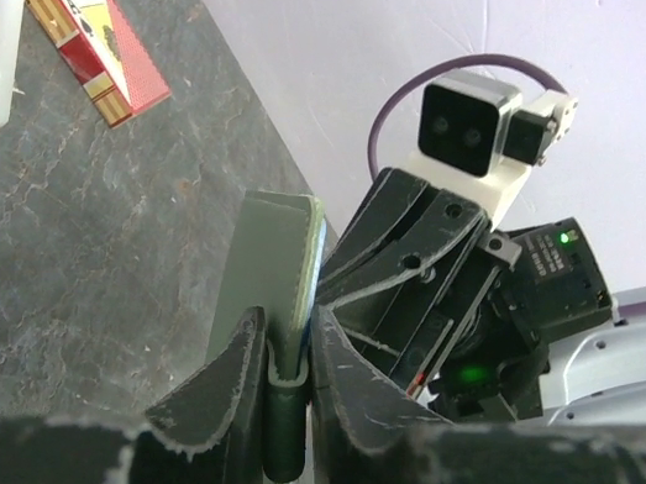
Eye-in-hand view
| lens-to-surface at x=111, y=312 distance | 286 mm |
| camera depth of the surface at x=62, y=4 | 317 mm |
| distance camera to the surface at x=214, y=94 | 512 mm |
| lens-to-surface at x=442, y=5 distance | 583 mm |
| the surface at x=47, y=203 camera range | 273 mm |
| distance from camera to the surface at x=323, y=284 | 218 mm |
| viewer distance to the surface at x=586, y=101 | 615 mm |
